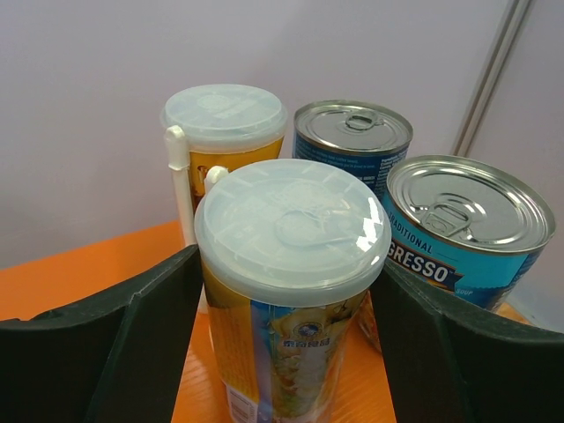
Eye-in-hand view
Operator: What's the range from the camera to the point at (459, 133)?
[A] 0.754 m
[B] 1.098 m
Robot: A
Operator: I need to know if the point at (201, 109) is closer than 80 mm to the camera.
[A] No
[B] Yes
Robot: A
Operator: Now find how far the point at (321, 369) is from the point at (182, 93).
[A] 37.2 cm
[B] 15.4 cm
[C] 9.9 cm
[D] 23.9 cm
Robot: B
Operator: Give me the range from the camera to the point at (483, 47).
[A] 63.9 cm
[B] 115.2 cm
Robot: A
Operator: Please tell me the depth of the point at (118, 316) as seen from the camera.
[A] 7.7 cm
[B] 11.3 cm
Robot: A
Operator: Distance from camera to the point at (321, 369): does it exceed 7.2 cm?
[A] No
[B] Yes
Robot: B
